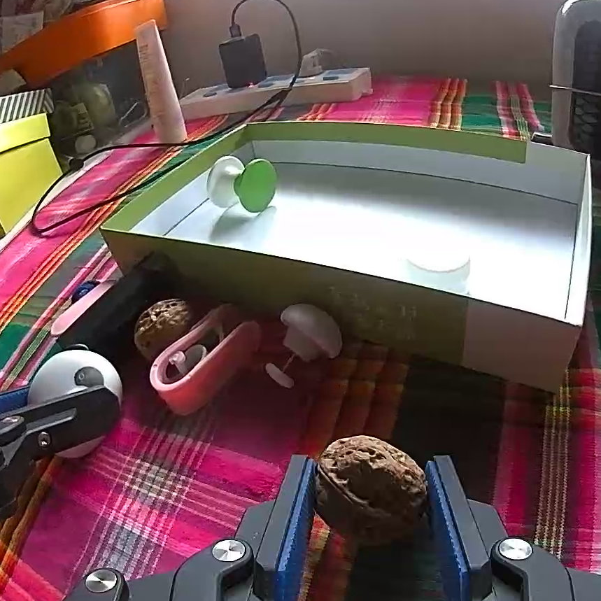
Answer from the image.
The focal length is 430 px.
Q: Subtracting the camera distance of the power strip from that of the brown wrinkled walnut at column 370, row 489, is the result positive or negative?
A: Negative.
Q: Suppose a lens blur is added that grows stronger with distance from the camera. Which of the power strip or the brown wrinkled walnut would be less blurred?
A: The brown wrinkled walnut.
